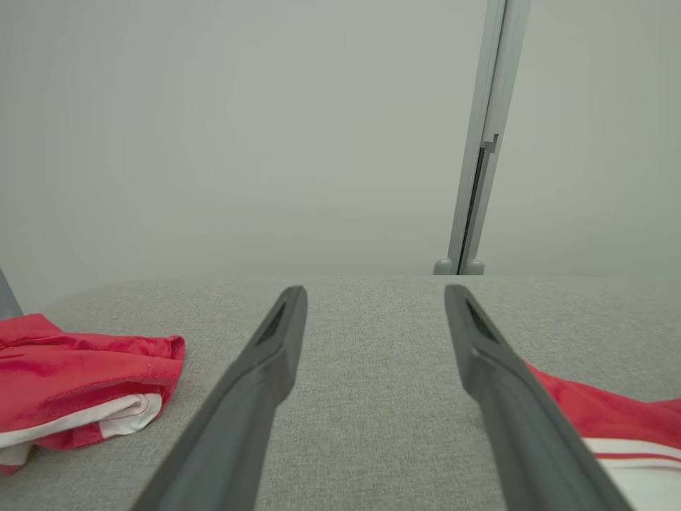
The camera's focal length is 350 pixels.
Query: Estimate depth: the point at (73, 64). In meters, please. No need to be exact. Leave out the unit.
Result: 0.62
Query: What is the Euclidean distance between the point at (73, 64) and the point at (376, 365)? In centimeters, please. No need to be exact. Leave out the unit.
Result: 71
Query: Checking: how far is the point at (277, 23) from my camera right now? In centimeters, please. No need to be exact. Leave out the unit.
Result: 59
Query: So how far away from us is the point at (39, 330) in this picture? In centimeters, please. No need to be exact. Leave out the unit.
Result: 28
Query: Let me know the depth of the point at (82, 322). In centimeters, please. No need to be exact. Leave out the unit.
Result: 36
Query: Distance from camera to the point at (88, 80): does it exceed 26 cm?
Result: Yes
